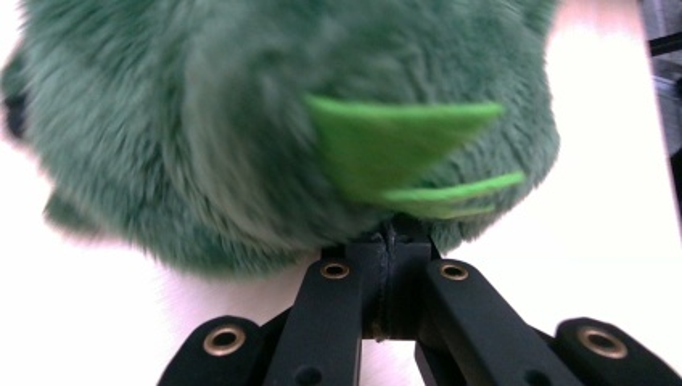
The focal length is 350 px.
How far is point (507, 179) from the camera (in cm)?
8.3
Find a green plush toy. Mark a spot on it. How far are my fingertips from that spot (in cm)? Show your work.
Where the fingertips would meet: pixel (370, 216), depth ≈ 11.4 cm
Green plush toy: pixel (246, 124), depth ≈ 6.9 cm
Ahead = object depth − fingertip depth = 6.9 − 11.4 = -4.5 cm
Right of the fingertips ≈ -2.8 cm
Down from the fingertips ≈ -2.1 cm
Straight-line distance = √(ahead² + right² + down²) = √((-4.5)² + (-2.8)² + (-2.1)²) = 5.7 cm
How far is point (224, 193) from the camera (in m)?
0.08
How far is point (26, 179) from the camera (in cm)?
11.7
